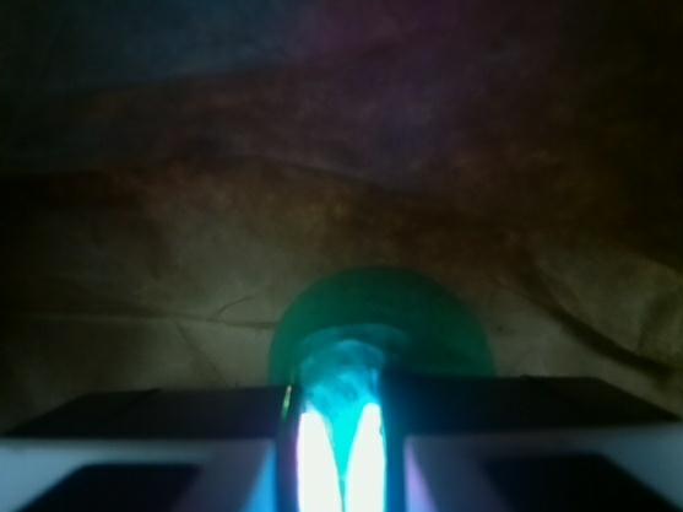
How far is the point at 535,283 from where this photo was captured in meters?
0.082

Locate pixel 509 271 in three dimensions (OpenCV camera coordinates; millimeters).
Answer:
(34, 3, 82)

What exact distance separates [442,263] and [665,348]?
0.144 ft

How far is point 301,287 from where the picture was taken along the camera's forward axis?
0.080m

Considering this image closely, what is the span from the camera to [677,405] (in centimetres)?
8.2

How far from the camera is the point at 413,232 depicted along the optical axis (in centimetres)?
8.1

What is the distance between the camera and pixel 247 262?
0.251 ft

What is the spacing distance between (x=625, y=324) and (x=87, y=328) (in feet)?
0.332

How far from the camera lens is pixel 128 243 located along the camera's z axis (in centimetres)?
7.0

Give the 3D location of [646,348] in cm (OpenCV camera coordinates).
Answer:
(5.8, 1.7, 7.4)

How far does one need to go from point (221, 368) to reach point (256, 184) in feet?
0.116

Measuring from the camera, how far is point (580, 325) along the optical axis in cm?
8.2

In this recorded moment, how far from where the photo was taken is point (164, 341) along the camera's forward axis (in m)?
0.073
